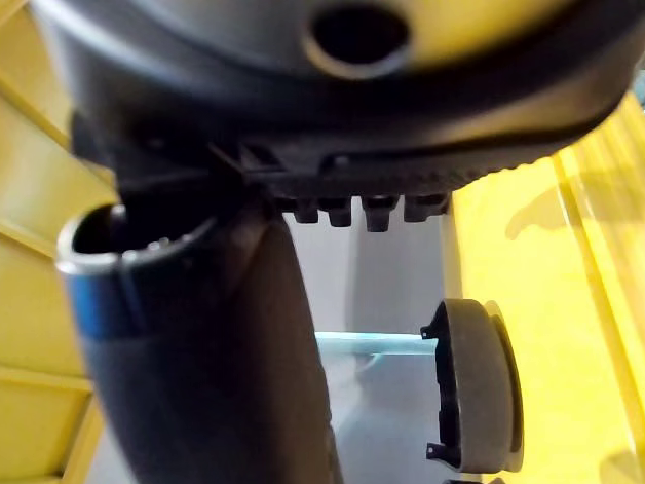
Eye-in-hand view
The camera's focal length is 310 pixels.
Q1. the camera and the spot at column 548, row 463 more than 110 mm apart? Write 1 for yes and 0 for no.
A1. 1

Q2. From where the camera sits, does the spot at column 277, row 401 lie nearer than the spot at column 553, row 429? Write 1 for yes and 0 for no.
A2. 1

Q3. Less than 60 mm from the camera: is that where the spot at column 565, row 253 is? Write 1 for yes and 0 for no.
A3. 0

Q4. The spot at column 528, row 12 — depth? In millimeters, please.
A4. 43 mm

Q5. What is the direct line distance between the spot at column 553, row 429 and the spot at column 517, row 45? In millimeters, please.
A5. 207 mm

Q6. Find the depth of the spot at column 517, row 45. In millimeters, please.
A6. 46 mm

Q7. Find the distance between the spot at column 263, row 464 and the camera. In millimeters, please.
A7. 61 mm

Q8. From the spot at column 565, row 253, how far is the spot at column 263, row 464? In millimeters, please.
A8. 175 mm

